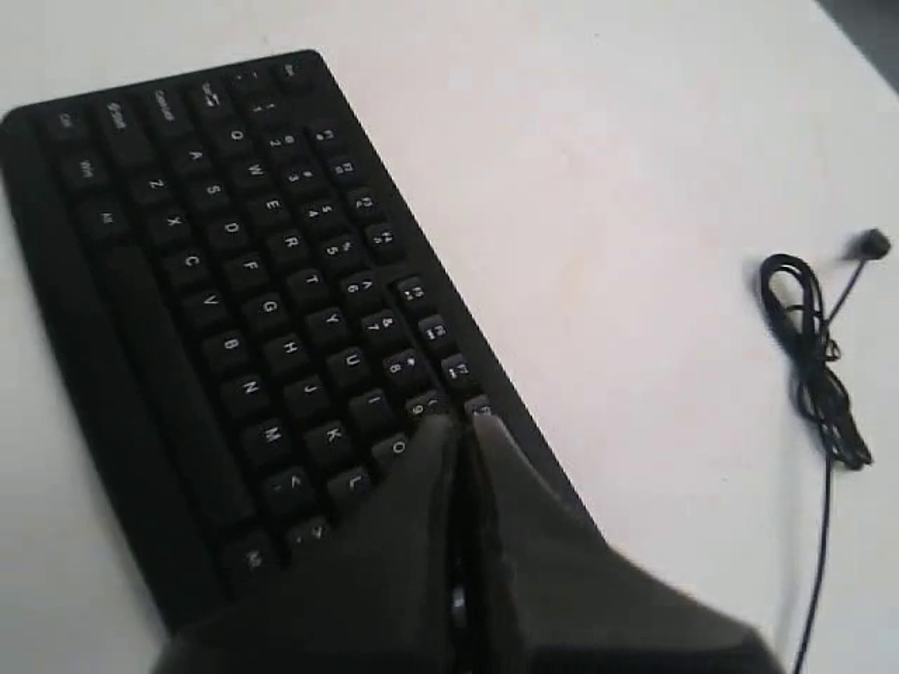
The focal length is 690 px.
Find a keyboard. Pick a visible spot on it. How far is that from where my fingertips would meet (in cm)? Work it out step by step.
Where the fingertips would meet: at (457, 503), depth ≈ 12.0 cm
Keyboard: at (257, 319), depth ≈ 26.2 cm
Ahead = object depth - fingertip depth = 26.2 - 12.0 = 14.2 cm
Right of the fingertips ≈ -7.3 cm
Down from the fingertips ≈ -3.0 cm
Total distance = √(ahead² + right² + down²) = √(14.2² + (-7.3)² + (-3.0)²) = 16.2 cm
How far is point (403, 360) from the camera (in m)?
0.268
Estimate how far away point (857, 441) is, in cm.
32.9
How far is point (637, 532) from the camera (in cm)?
28.6
